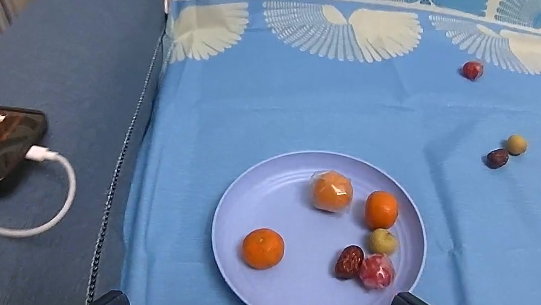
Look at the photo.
**Question:** If a lidar swept both from the same distance, which of the red fruit at <377, 270> or the round pale-lilac plate at <300, 294> would it hit with fewer beams?
**Answer:** The red fruit

**Question:** In a horizontally flipped copy of this image, which side of the red fruit at <377, 270> would the bare orange at <261, 245> be on, right or left?
**Answer:** Right

**Question:** If the robot kept only the right half of the image, would the red fruit at <377, 270> still be visible?
**Answer:** Yes

**Question:** Would a computed width ratio of the round pale-lilac plate at <300, 294> over the bare orange at <261, 245> below one be a mistake?
**Answer:** Yes

